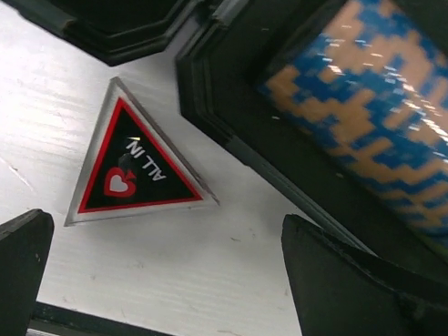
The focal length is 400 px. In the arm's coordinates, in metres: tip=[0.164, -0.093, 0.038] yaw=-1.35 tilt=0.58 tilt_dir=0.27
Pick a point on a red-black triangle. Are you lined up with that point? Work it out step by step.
Red-black triangle: pixel (138, 179)
Going straight down, the gripper lands at: (169, 193)
Error right in the picture ≈ -0.014 m
Error up in the picture ≈ 0.006 m
Picture right, in the arm's axes = (cos(yaw), sin(yaw)) = (cos(-1.35), sin(-1.35)) = (0.219, -0.976)
Picture up, in the arm's axes = (-sin(yaw), cos(yaw)) = (0.976, 0.219)
Move = error right × picture right + error up × picture up = -0.014 × (0.219, -0.976) + 0.006 × (0.976, 0.219) = (0.003, 0.015) m
New position = tip + move = (0.164, -0.093) + (0.003, 0.015) = (0.167, -0.078) m
Length of the move = √(0.003² + 0.015²) = 0.015 m
Lined up (within 0.02 m)? 0.015 < 0.02, so yes
